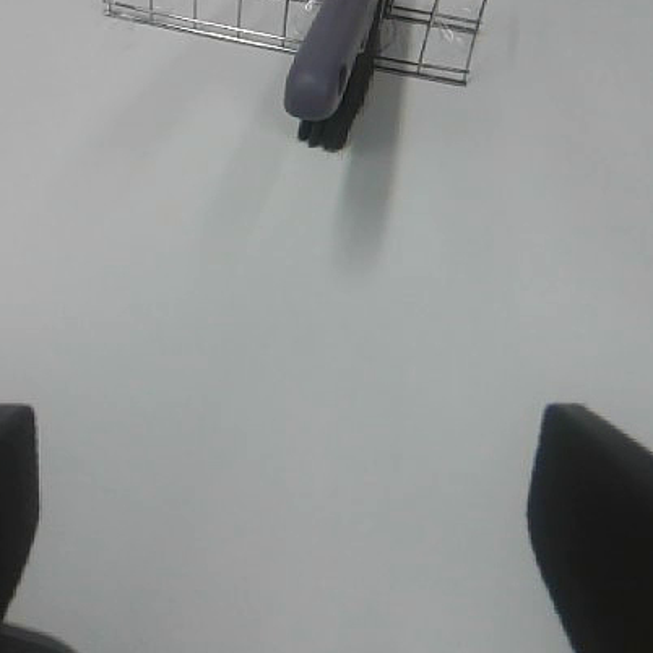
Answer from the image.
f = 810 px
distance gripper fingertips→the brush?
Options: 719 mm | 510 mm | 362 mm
362 mm
